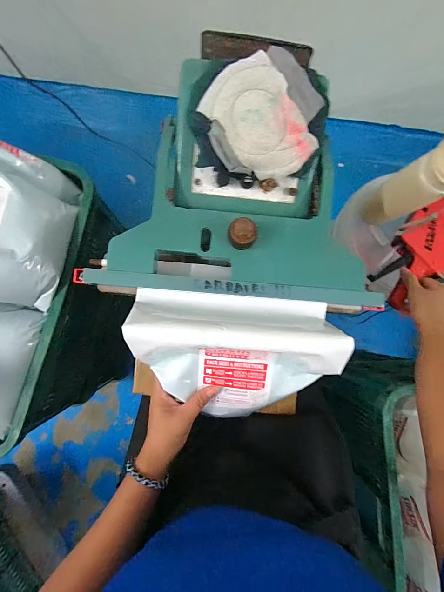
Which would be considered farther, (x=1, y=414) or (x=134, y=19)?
(x=134, y=19)

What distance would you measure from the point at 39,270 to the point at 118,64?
990 millimetres

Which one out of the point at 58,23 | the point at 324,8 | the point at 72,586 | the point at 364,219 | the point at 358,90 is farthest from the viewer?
the point at 358,90

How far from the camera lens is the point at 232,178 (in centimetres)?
34.4

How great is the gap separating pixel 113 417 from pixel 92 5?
1.363 meters

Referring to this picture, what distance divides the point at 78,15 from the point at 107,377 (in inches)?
43.56

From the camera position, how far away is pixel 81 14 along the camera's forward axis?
0.858 meters

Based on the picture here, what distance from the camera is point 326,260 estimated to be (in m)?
0.330

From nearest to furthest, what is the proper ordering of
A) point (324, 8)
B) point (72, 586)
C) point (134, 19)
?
point (72, 586)
point (134, 19)
point (324, 8)

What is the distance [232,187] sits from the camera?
1.145ft

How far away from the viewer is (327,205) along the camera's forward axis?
1.121 feet

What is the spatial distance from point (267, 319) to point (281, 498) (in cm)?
26.9

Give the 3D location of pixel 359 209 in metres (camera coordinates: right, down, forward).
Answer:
(0.275, -0.174, 0.555)

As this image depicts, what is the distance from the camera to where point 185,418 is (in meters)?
0.355

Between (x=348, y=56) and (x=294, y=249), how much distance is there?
136.3 cm

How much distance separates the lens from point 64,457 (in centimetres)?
95.9

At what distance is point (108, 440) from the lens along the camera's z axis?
1017 mm

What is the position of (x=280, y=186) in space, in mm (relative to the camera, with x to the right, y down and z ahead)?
(74, -137, 348)

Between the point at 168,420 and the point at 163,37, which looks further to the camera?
the point at 163,37

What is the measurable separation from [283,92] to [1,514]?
1157 millimetres

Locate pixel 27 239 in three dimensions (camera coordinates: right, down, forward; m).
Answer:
(-0.299, -0.086, 0.425)

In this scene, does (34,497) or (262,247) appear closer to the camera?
(262,247)

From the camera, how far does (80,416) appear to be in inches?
38.79
